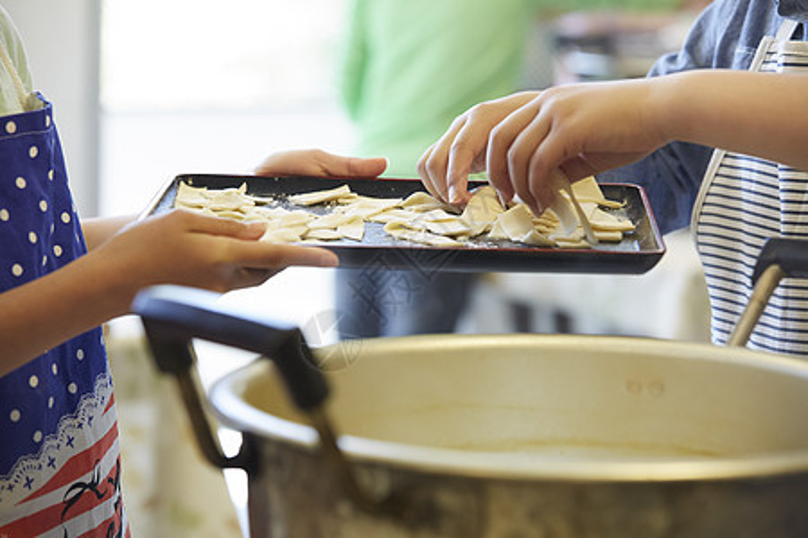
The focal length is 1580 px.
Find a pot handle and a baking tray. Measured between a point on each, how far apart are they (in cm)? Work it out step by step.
Pot handle: pixel (230, 330), depth ~ 78.8 cm
Baking tray: pixel (464, 257), depth ~ 120.6 cm
Gap in the image plane ~ 13.9 cm
Depth gap = 120.6 - 78.8 = 41.8 cm
Distance = sqrt(gap in the image plane**2 + depth gap**2) = sqrt(13.9**2 + 41.8**2) = 44.1 cm
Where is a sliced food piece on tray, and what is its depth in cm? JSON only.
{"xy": [320, 196], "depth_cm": 138.4}
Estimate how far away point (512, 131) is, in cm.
114.2
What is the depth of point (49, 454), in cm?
117.5
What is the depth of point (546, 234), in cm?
126.2
